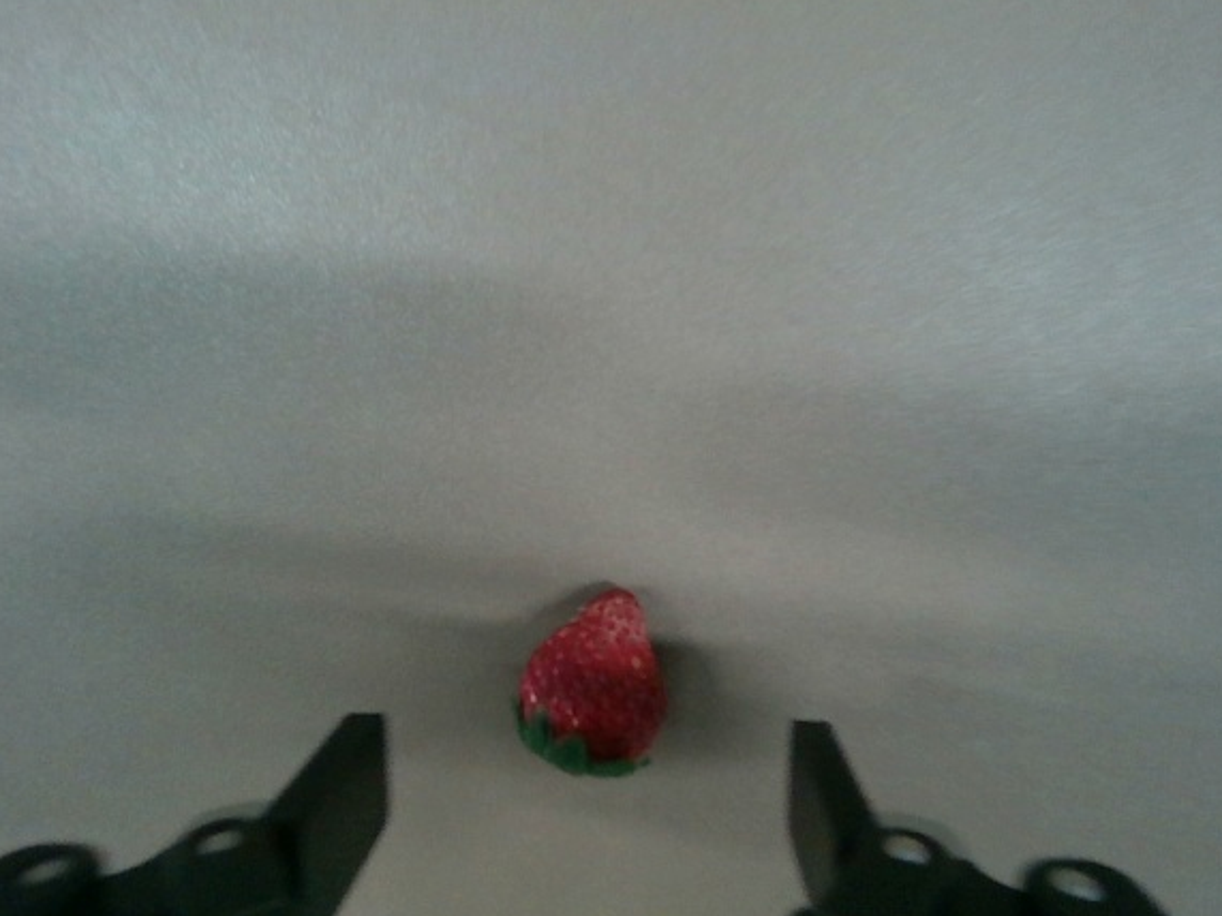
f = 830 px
[INFO] breadth of the strawberry: 31 millimetres
[INFO] the strawberry distance to camera: 168 millimetres
